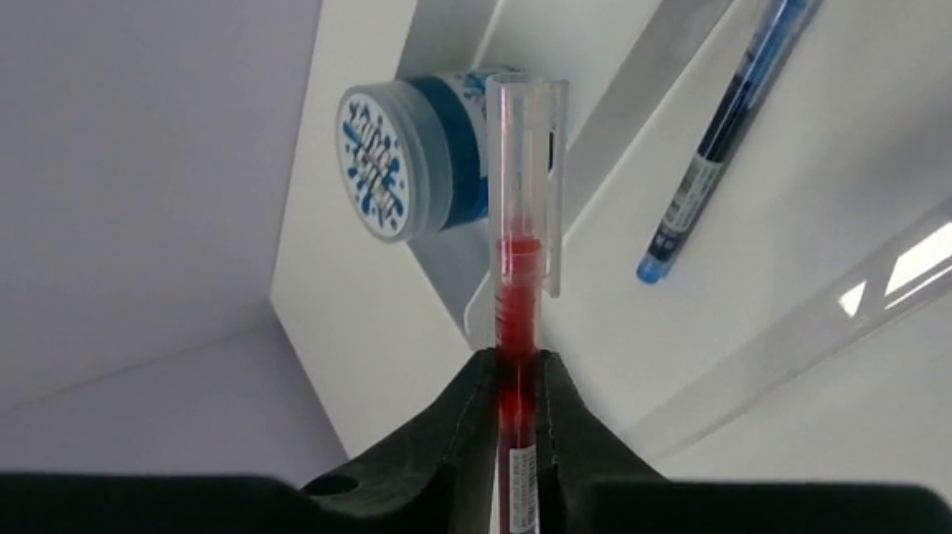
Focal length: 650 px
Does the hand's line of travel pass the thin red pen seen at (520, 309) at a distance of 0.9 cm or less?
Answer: no
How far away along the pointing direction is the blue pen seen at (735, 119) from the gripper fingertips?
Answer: 8.6 cm
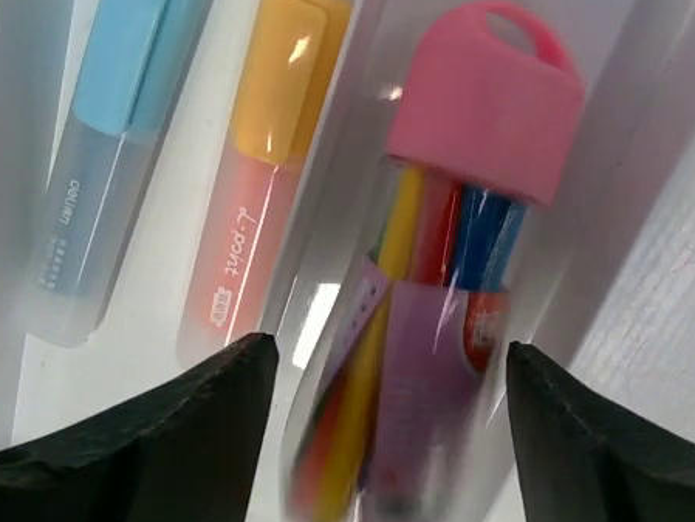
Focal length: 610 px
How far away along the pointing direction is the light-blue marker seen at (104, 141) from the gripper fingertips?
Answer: 5.5 cm
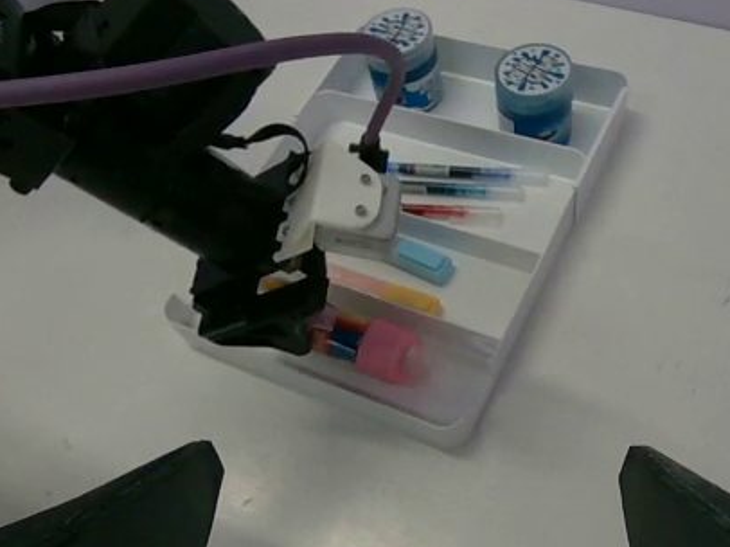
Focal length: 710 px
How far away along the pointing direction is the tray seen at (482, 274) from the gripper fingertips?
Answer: 34.4 cm
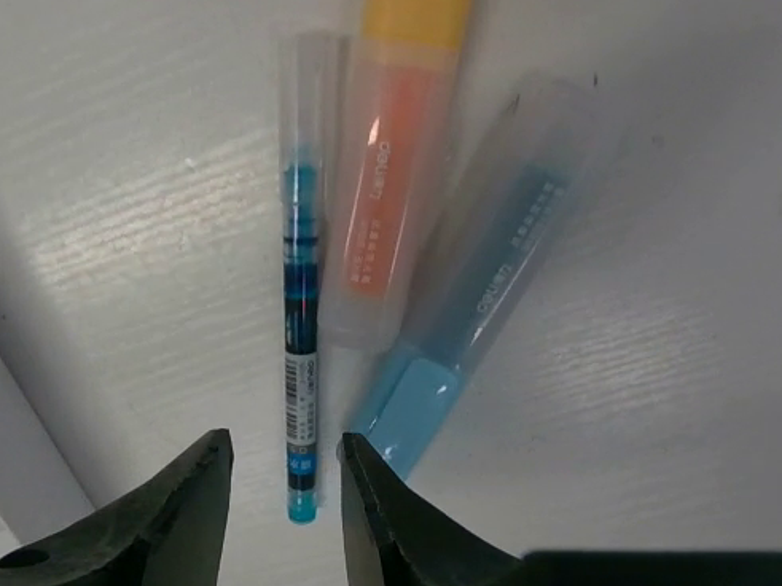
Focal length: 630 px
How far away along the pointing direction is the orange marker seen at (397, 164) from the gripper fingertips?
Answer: 5.6 cm
